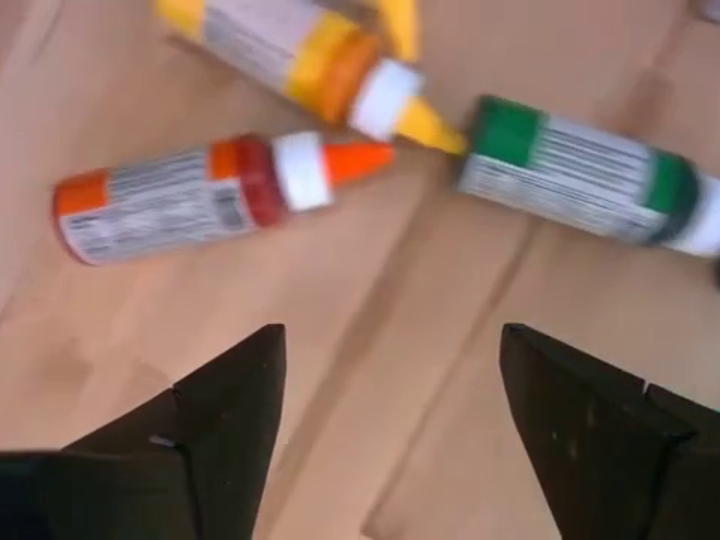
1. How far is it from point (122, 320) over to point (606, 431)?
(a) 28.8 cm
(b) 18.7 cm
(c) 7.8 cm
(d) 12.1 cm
(b) 18.7 cm
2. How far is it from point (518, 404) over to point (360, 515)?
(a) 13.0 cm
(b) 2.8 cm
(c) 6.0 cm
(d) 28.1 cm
(a) 13.0 cm
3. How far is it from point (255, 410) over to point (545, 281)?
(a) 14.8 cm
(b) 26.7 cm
(a) 14.8 cm
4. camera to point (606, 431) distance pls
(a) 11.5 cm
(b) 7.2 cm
(b) 7.2 cm
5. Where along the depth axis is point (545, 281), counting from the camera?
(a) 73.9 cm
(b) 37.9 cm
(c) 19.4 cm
(c) 19.4 cm
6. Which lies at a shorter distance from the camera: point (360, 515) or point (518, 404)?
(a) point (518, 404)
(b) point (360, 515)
(a) point (518, 404)
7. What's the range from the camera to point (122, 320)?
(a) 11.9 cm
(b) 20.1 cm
(b) 20.1 cm
